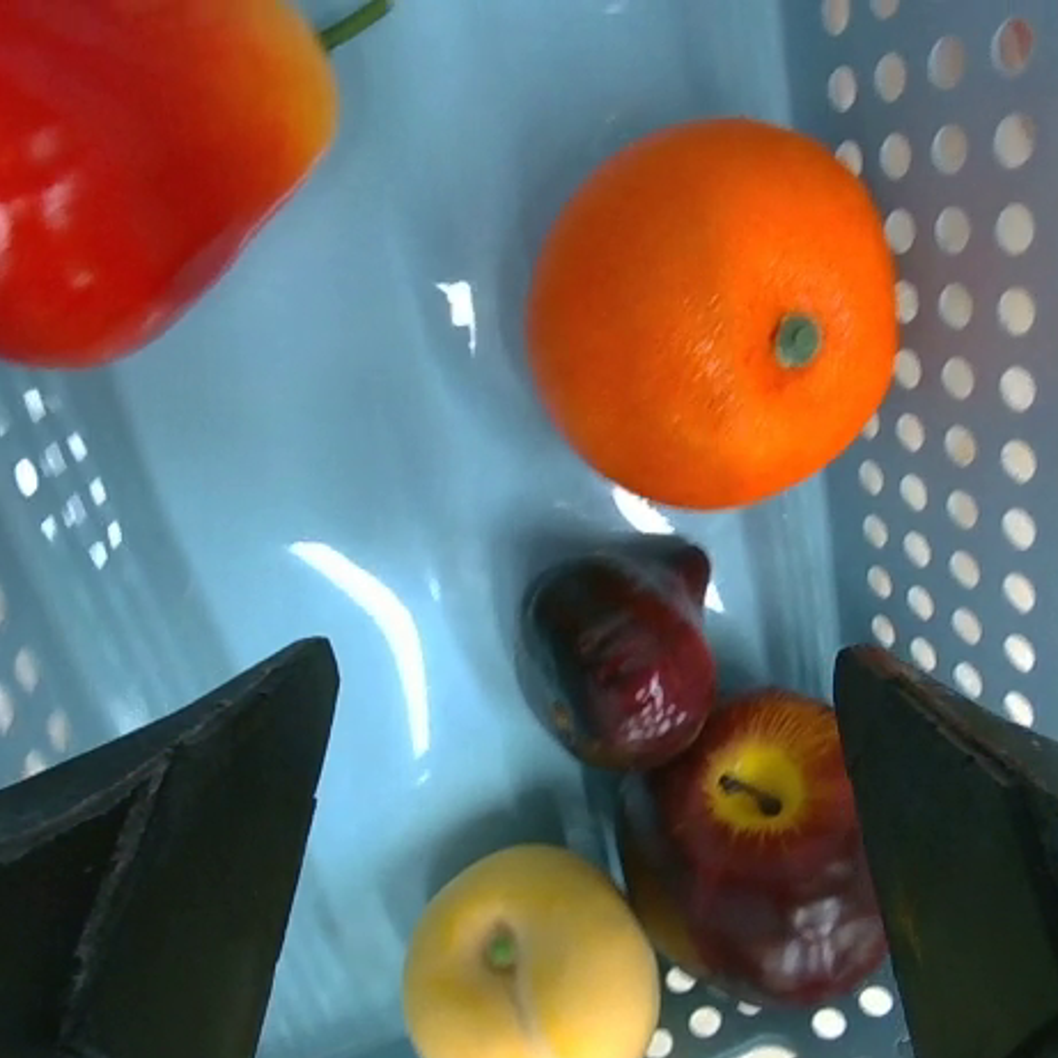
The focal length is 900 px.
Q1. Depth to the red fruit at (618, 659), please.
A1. About 0.191 m.

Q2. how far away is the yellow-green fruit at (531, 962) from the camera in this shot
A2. Somewhere near 0.208 m.

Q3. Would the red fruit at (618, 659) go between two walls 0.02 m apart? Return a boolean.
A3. false

